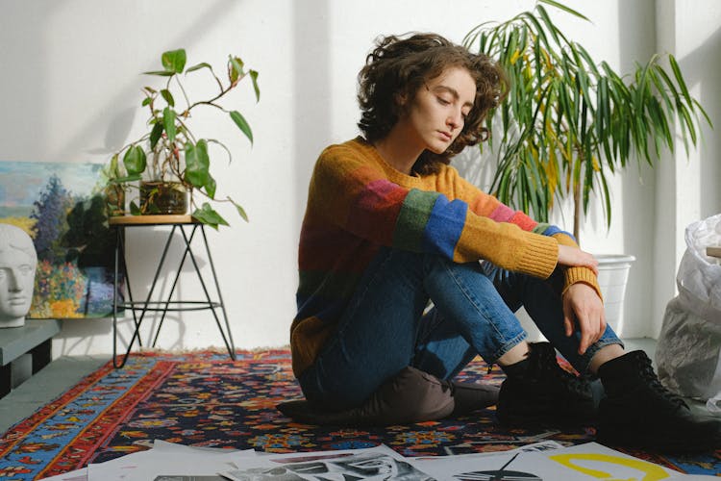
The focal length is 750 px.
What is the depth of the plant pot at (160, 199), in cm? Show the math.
Edges: (139, 197), (188, 197)
True size: about 17.7 cm
Size in the image = 188 - 139 = 49 px
Depth = focal length * true size / size in the image = 750 * 17.7 / 49 = 270.9 cm
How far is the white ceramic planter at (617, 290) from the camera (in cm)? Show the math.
Edges: (631, 254), (616, 334)
True size: about 29.9 cm
Size in the image = sqrt((631 - 616)^2 + (334 - 254)^2) = 81 px
Depth = focal length * true size / size in the image = 750 * 29.9 / 81 = 276.9 cm
